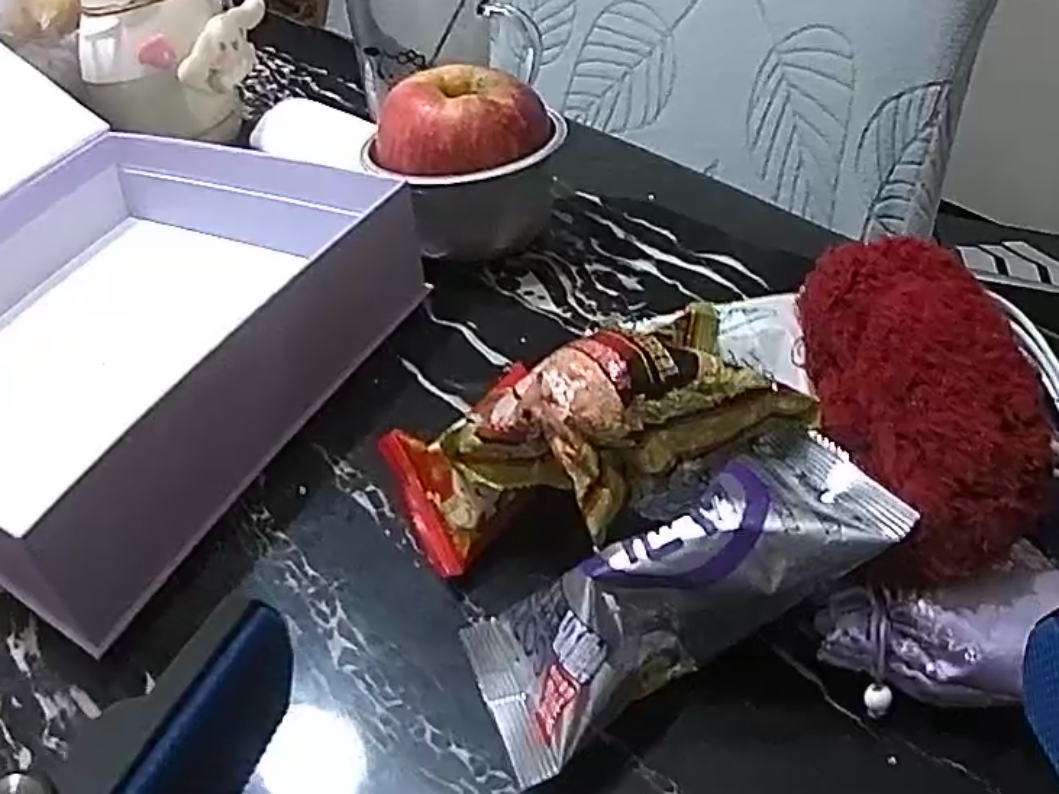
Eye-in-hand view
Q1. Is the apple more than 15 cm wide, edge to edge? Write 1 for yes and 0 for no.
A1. 0

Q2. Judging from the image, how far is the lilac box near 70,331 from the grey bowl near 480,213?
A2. Approximately 21.7 cm.

